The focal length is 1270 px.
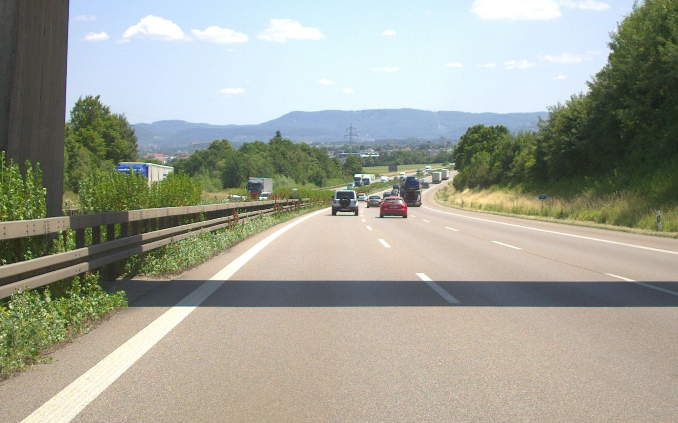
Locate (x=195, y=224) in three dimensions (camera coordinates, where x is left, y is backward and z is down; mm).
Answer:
(3581, -31582, 334)

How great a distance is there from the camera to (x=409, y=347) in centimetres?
1275

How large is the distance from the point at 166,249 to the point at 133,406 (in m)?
17.3

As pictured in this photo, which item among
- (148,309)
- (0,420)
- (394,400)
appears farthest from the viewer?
(148,309)

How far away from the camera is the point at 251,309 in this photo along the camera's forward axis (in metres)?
16.6

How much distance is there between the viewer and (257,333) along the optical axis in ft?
45.2

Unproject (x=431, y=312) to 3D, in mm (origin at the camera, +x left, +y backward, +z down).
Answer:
(-1198, -16441, 1308)

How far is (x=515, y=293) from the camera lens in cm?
1974

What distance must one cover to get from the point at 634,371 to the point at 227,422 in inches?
166

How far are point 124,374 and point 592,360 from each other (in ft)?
14.4

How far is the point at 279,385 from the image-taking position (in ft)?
33.1

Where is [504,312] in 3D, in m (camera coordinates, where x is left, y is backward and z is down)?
(-2.16, -16.51, 1.32)

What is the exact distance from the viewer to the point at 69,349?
12050 millimetres

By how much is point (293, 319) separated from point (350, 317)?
0.72 meters

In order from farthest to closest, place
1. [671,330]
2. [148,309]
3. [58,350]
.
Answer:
[148,309], [671,330], [58,350]

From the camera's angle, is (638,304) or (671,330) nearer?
(671,330)

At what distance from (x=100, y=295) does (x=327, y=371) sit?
625cm

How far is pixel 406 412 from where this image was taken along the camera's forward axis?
29.2 ft

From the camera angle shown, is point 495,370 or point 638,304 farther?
point 638,304

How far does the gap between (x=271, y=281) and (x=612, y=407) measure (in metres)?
13.0

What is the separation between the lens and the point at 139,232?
2269 cm

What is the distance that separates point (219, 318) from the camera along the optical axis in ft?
50.1
